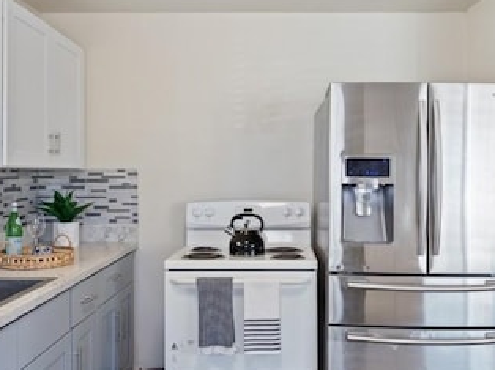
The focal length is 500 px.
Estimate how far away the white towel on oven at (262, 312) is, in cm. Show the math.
Endpoints: (262, 280), (262, 354)
Real size ≈ 36.0 cm
Apparent size = 354 − 280 = 74 px
Distance = focal length × real size ÷ apparent size = 500 × 36.0 ÷ 74 = 243.2 cm
